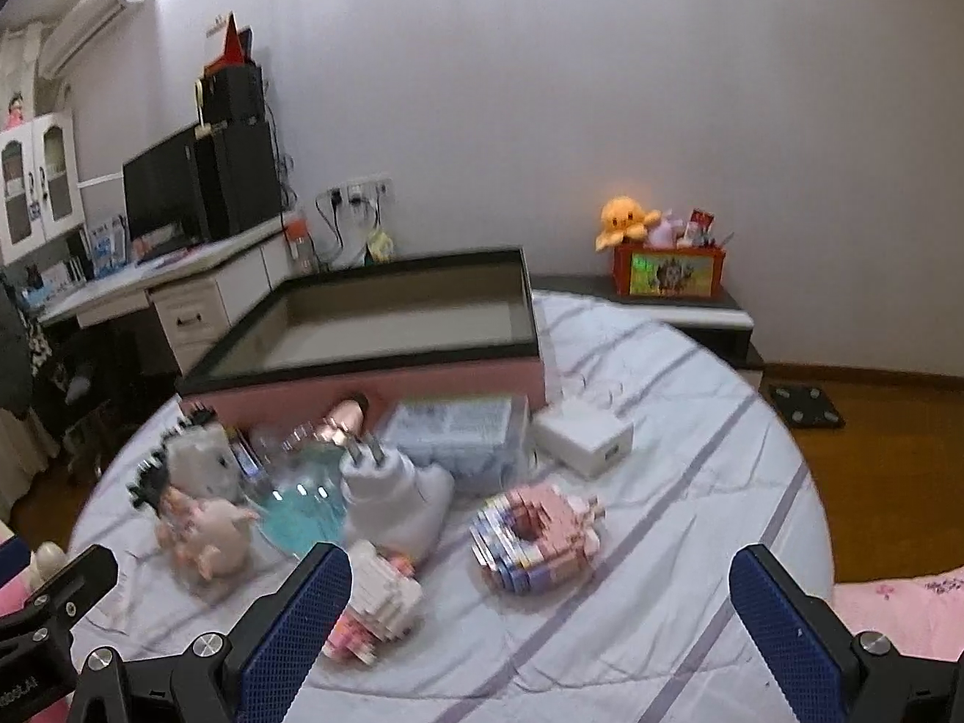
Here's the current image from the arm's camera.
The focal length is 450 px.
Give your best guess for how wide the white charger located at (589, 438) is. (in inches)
2.2 in

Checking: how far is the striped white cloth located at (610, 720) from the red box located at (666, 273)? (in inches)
50.8 in

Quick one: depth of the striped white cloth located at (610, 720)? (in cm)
14.4 cm

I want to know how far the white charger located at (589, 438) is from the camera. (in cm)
25.5 cm

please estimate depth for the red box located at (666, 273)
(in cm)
125.6 cm

